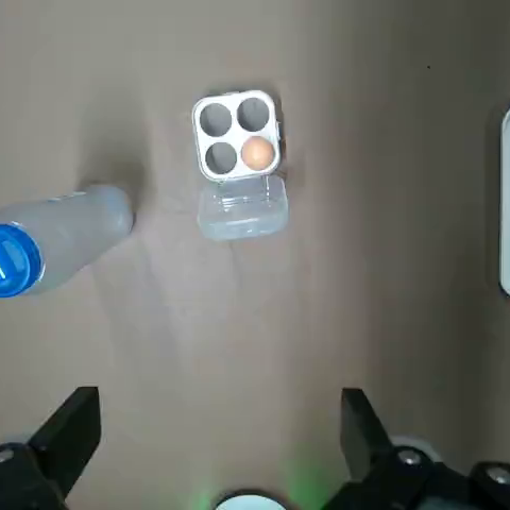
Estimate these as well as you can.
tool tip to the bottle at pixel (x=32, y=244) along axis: 19.1 centimeters
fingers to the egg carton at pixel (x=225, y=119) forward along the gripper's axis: 38.6 centimeters
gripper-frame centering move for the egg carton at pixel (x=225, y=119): Left by 2.3 centimeters, up by 18.1 centimeters
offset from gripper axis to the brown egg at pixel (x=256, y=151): Right by 1.6 centimeters, up by 13.7 centimeters
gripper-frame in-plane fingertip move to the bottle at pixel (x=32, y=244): Left by 17.3 centimeters, up by 4.0 centimeters
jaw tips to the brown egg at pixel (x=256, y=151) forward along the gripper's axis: 35.5 centimeters
